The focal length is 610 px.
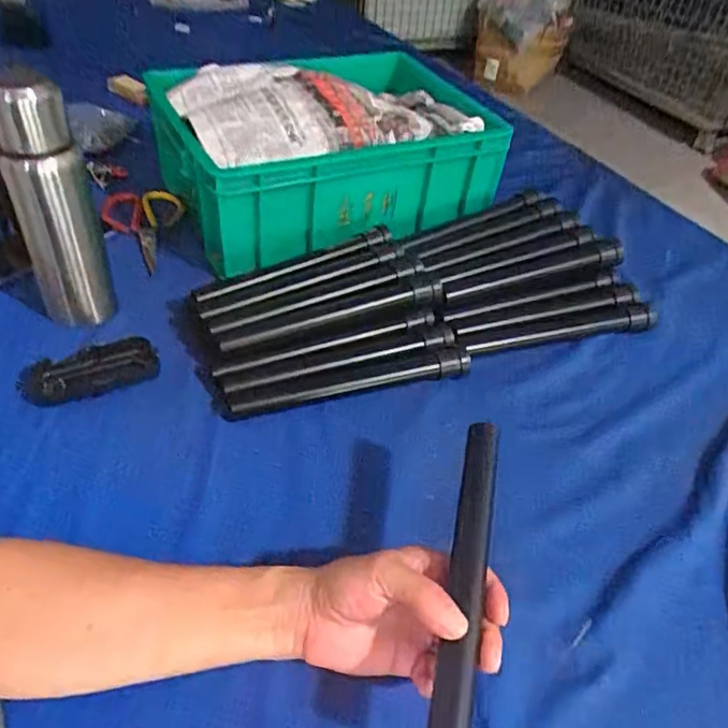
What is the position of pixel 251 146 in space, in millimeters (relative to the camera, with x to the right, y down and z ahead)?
(-123, -238, 672)

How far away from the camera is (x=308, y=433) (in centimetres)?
58.5

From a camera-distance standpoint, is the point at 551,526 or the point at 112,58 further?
the point at 112,58

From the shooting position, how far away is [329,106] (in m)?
0.721

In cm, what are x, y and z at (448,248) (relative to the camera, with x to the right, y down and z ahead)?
(10.0, -13.7, 72.5)

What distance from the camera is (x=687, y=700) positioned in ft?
1.399

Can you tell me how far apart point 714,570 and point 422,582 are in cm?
28.4

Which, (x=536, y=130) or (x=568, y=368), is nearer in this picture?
(x=568, y=368)

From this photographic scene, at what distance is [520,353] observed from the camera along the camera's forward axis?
0.666 meters

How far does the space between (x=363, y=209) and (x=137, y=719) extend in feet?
1.842

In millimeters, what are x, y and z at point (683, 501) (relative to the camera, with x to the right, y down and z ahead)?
(287, 124, 550)

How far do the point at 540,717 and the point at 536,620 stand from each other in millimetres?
67

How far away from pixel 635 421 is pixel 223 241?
1.554ft

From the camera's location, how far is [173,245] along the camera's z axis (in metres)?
0.753

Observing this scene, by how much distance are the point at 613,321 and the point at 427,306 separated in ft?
0.739

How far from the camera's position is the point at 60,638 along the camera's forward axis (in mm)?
374

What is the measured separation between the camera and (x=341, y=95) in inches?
29.17

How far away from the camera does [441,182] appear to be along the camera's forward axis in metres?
0.755

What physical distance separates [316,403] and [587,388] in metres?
0.286

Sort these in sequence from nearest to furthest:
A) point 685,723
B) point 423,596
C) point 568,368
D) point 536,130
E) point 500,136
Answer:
point 423,596, point 685,723, point 568,368, point 500,136, point 536,130

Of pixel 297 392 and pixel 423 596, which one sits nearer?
pixel 423 596

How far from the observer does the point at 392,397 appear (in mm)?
606

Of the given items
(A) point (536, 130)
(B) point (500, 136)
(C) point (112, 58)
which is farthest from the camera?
(A) point (536, 130)
